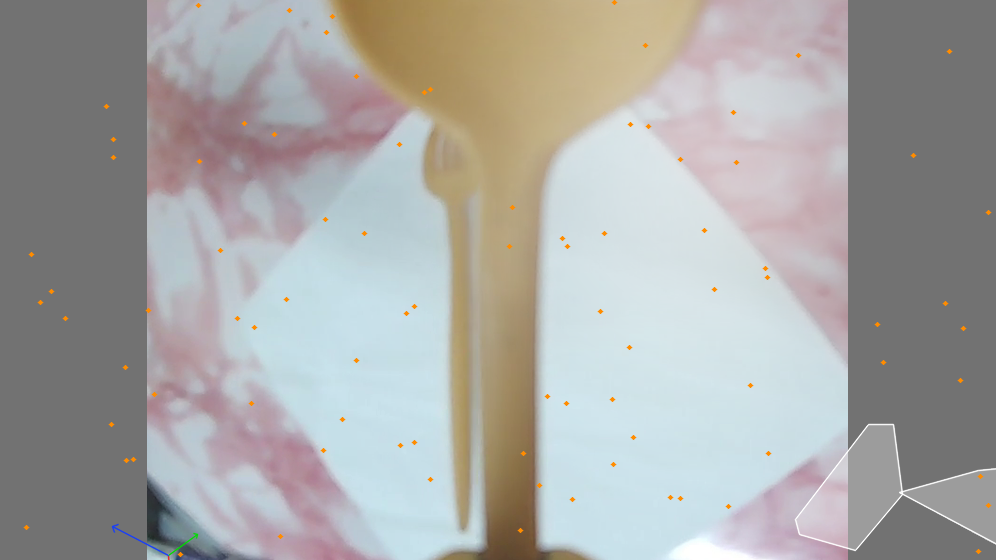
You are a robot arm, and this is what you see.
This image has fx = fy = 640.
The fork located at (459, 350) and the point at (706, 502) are 11.0 cm apart.
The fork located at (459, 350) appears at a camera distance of 24.4 cm.
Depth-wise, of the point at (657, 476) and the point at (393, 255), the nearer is the point at (657, 476).
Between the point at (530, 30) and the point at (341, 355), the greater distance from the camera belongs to the point at (341, 355).
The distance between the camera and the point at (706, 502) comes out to 20.3 cm.
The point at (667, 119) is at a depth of 21.1 cm.
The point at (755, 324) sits 19.7 cm from the camera.
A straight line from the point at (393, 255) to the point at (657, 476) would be 13.7 cm long.
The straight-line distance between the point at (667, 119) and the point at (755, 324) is 7.7 cm.
